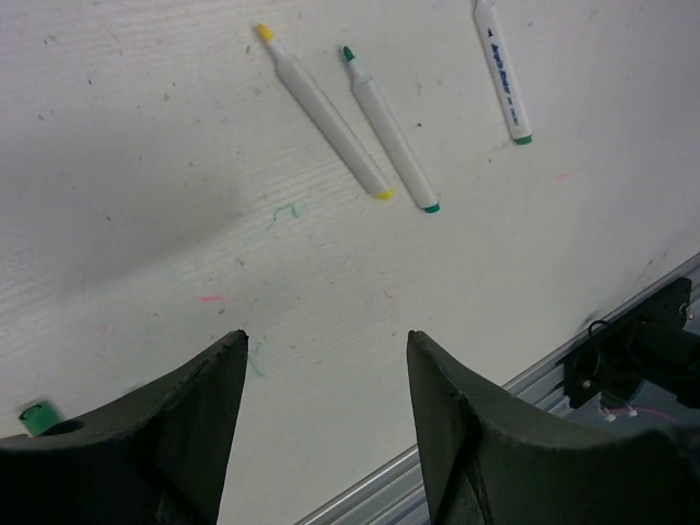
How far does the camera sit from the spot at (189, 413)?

~8.9 cm

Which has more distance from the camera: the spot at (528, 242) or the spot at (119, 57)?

the spot at (528, 242)

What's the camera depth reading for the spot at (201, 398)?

~9.7 cm

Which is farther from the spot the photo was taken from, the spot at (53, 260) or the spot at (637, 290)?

the spot at (637, 290)

